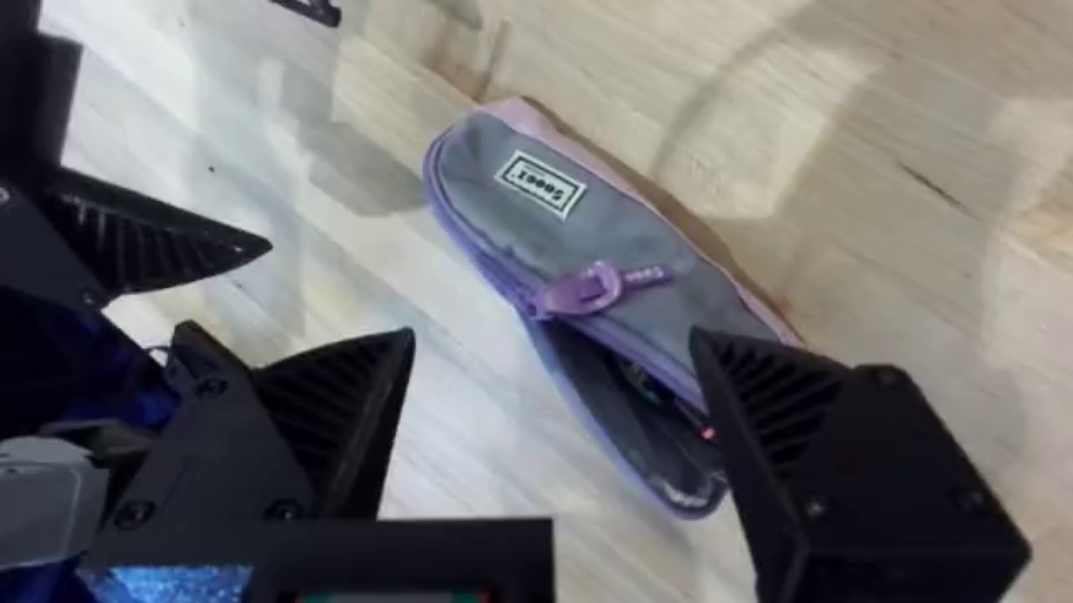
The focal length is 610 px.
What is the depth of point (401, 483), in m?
0.463
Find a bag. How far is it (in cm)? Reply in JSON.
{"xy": [609, 283], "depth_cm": 24.1}
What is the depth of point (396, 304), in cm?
41.1
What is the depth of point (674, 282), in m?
0.258
